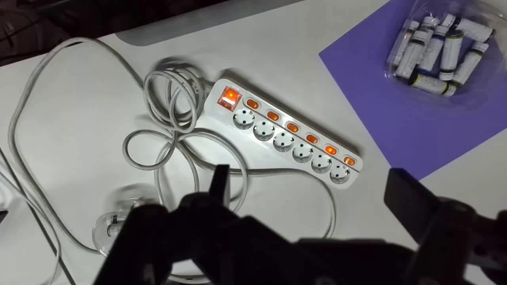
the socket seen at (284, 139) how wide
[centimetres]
I'd say 3.9 centimetres.
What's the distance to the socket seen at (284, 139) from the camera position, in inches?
The depth is 21.5 inches.
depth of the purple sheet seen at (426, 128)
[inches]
Close to 22.1 inches.
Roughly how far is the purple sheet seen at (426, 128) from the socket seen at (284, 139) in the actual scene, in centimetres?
I'd say 27.8 centimetres.
